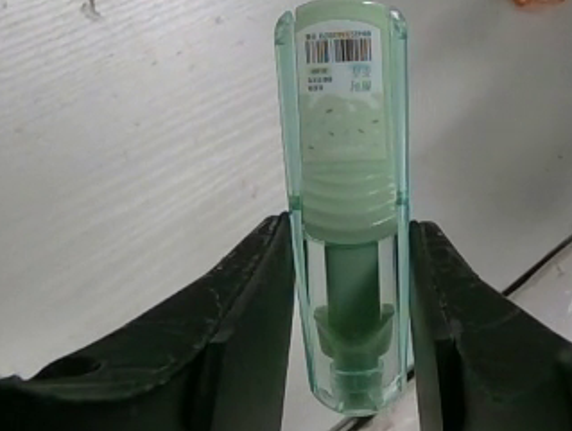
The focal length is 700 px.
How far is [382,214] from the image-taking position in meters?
0.141

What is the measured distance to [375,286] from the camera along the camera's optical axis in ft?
0.474

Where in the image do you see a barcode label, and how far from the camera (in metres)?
(339, 58), 0.134 metres

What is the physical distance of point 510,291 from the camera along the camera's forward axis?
312 mm

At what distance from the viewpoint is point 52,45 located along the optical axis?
248 mm

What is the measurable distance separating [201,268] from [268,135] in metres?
0.056

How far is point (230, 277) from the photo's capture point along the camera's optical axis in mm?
111

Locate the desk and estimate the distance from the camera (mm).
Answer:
[69,76], 249 mm

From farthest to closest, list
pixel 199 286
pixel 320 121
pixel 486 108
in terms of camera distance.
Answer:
pixel 486 108 > pixel 320 121 > pixel 199 286

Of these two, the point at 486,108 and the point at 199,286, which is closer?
the point at 199,286

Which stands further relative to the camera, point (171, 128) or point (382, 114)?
point (171, 128)

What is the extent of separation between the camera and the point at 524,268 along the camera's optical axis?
1.018 ft

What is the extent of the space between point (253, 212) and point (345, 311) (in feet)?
0.425

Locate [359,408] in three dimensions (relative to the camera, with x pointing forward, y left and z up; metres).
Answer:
(0.152, -0.016, -0.041)

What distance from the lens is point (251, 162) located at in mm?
270

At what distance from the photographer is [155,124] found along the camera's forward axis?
0.258m

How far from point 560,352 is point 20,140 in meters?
0.210

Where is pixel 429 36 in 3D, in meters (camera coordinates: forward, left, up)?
(0.296, -0.062, 0.078)
